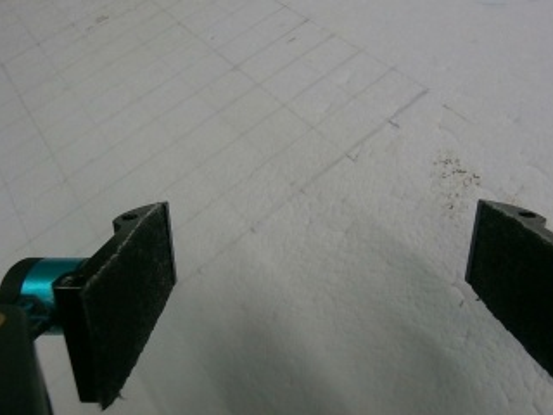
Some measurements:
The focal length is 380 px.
Prompt: What's the distance to the bare mat at <279, 156> from the camera position? Measure in mm. Format: JSON
Response: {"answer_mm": 152}

Prompt: Next: depth of the spot at <68, 140> minus depth of the spot at <298, 241>. Measure in mm. Format: JSON
Response: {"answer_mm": 48}

Prompt: Which is nearer in depth, the spot at <431, 331> or the spot at <158, 102>? Format: JSON
Response: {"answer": "spot at <431, 331>"}

Prompt: Determine whether the spot at <230, 21> or the spot at <40, 296> is closer to the camera. Format: JSON
Response: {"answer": "spot at <40, 296>"}

Prompt: Quick one: depth of the spot at <132, 293>? Measure in mm. Format: JSON
Response: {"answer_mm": 77}

